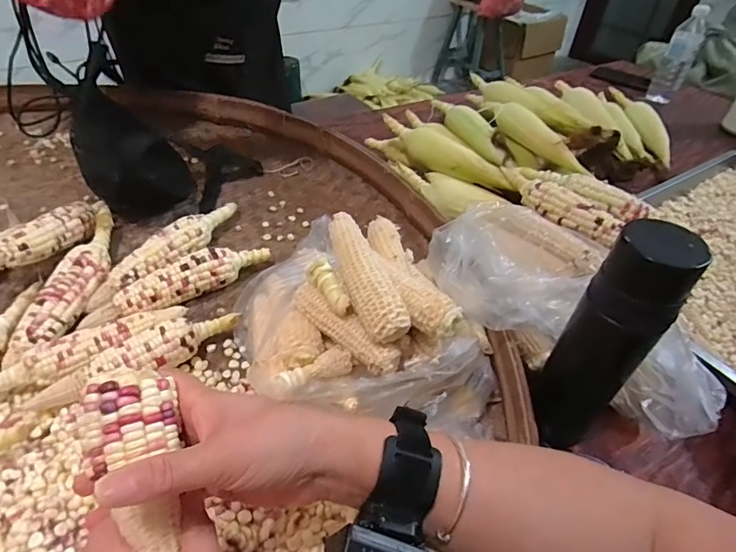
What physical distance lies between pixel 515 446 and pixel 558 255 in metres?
0.292

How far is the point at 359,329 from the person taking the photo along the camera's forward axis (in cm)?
38.8

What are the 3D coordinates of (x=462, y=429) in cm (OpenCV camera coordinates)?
(9.4, 15.3, 45.1)

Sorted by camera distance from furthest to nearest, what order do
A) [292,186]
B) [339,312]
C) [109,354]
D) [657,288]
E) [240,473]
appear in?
[292,186], [109,354], [339,312], [657,288], [240,473]

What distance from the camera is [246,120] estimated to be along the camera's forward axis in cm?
79.0

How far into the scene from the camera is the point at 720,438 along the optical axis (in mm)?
478

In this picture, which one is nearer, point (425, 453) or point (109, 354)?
point (425, 453)

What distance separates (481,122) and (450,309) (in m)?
0.544

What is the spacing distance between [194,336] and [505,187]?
487 mm

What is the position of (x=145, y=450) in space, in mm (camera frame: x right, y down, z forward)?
(-122, 96, 249)

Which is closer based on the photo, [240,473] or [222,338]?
[240,473]

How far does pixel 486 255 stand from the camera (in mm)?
452

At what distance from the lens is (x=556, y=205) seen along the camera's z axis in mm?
624

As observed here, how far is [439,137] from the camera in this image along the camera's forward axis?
72.3cm

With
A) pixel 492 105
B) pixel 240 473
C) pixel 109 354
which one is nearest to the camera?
pixel 240 473

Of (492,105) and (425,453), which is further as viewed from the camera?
(492,105)

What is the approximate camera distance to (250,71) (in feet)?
2.987

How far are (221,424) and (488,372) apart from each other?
0.286m

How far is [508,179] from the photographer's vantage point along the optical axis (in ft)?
2.243

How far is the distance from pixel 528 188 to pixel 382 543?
0.533 meters

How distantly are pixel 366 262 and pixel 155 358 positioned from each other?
0.786 feet

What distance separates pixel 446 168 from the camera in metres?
0.739

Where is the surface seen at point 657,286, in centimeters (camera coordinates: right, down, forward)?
(20.1, 0.7, 31.5)
